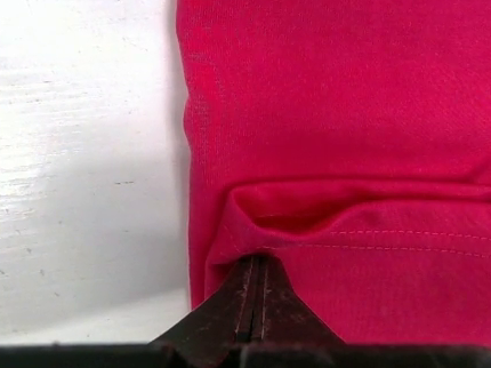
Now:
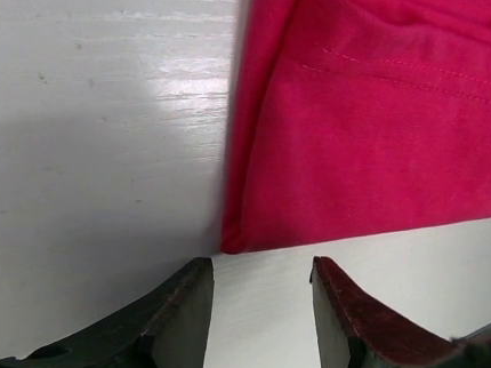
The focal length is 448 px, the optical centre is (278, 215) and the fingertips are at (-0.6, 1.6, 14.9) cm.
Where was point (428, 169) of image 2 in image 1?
[406, 315]
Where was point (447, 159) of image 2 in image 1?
[427, 305]
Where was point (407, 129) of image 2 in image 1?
[370, 283]
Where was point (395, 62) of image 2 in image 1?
[339, 233]
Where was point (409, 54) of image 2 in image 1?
[354, 224]
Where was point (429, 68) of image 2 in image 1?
[384, 231]
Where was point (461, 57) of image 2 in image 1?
[423, 218]
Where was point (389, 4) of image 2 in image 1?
[326, 188]
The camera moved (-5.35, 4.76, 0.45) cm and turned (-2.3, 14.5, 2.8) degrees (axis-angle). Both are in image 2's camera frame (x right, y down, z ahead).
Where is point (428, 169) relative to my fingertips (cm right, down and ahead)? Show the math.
In image 1: (406, 315)
Lens distortion: small
With the camera's turn undone = (406, 315) rotated by (2.3, -14.5, -2.8) degrees = (293, 289)
Shift in x = 293 - 428 = -135 px
Pixels from centre = 293 - 278 = 15 px
Depth = (focal length * move right - pixels from centre * move ahead) / shift = (448 * (-5.35) - 15 * 0.45) / (-135) = (-2396.8 - 6.75) / (-135) = -2403.55 / (-135) = 17.8 cm
Right of the camera = (x - centre x) * depth / focal length = (428 - 278) * 17.8 / 448 = 6.0 cm
Down from the camera = (y - centre y) * depth / focal length = (169 - 215) * 17.8 / 448 = -1.8 cm
Offset = (right, down, depth) - fingertips = (6.0, -1.8, 17.8) - (-0.6, 1.6, 14.9) = (6.6, -3.4, 2.9) cm
Between the fingers? no
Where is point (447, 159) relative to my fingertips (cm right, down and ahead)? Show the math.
In image 1: (427, 305)
Lens distortion: small
With the camera's turn undone = (427, 305) rotated by (2.3, -14.5, -2.8) degrees = (311, 278)
Shift in x = 311 - 447 = -136 px
Pixels from centre = 311 - 278 = 33 px
Depth = (focal length * move right - pixels from centre * move ahead) / shift = (448 * (-5.35) - 33 * 0.45) / (-136) = (-2396.8 - 14.85) / (-136) = -2411.65 / (-136) = 17.7 cm
Right of the camera = (x - centre x) * depth / focal length = (447 - 278) * 17.7 / 448 = 6.7 cm
Down from the camera = (y - centre y) * depth / focal length = (159 - 215) * 17.7 / 448 = -2.2 cm
Offset = (right, down, depth) - fingertips = (6.7, -2.2, 17.7) - (-0.6, 1.6, 14.9) = (7.3, -3.8, 2.8) cm
Between the fingers? no
